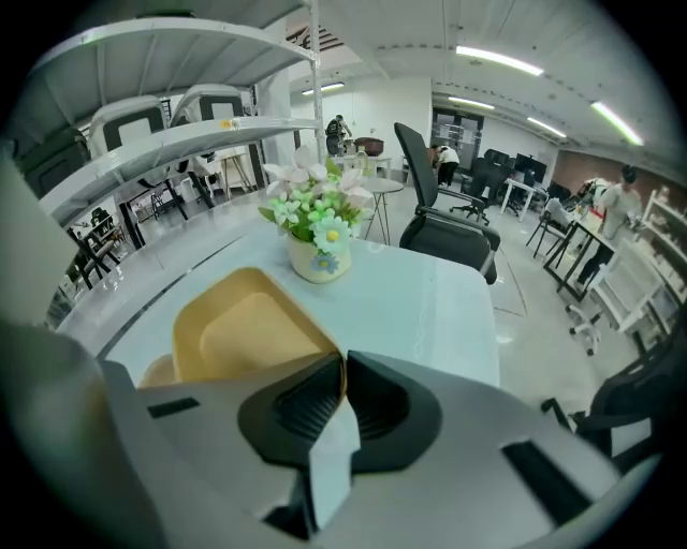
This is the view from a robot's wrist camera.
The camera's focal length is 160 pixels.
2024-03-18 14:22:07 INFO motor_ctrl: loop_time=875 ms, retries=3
Could you estimate how far the surface at (291, 204) is from the camera? No need to be exact.
18 centimetres

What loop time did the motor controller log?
875 ms

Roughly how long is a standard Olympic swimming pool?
50 metres

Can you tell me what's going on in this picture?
A gripper is holding the edge of a yellowish tray on a pale table with a pot of flowers, in a busy workshop-like room with shelves, chairs and a few people in the background.

distance camera the container at (242, 334)
No need to be exact.
15 centimetres

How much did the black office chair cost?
I can't tell from the photo.

Report the depth value at the surface at (303, 153). No need to be exact.
19 centimetres

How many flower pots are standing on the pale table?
One.

